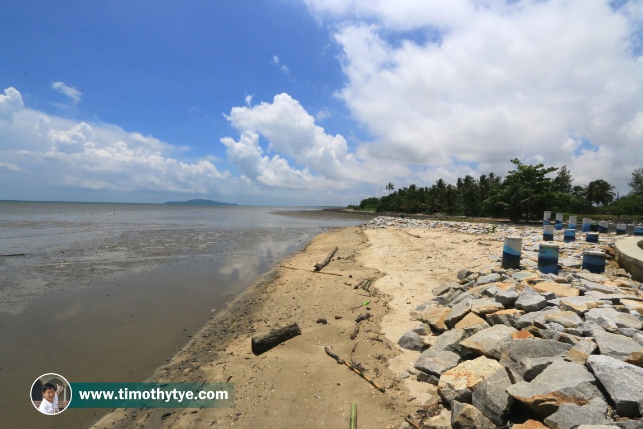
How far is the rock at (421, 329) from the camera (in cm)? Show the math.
Endpoints: (411, 330), (431, 330)
Actual size ≈ 38.0 cm
Size in pixels = 431 - 411 = 20 px
Focal length ≈ 300 px
Distance from the camera = focal length · actual size / size in pixels = 300 · 38.0 / 20 = 570.0 cm
